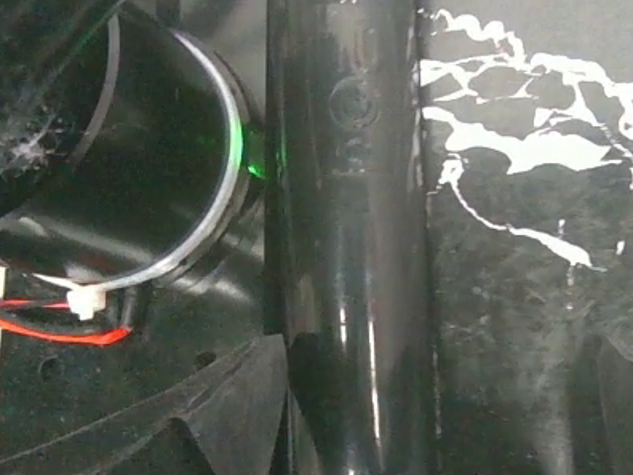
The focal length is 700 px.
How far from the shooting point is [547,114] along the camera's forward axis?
0.534 ft

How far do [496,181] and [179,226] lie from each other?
0.073 meters

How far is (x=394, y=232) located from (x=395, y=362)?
29 millimetres

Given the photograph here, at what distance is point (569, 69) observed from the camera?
163mm

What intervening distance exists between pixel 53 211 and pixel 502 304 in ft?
0.309

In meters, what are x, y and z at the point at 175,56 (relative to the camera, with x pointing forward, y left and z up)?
(0.147, 0.027, 0.036)

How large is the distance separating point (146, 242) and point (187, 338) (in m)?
0.034

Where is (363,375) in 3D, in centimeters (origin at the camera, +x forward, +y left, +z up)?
(14.7, -1.0, -2.9)

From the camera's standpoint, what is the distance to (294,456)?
6.07 inches

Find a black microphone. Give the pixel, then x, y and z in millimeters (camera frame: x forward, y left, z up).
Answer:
(352,237), at (153, -8, 0)

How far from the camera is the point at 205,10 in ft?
0.639

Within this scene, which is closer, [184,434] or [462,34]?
[184,434]

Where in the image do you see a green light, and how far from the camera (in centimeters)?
(237,144), 16.7 centimeters

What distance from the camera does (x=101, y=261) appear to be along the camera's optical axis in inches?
5.93

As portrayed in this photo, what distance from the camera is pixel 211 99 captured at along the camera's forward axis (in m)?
0.159

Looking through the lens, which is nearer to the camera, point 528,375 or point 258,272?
point 528,375

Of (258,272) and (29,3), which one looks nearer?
(29,3)

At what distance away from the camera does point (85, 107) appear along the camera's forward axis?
0.121 m

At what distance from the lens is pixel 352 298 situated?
151mm
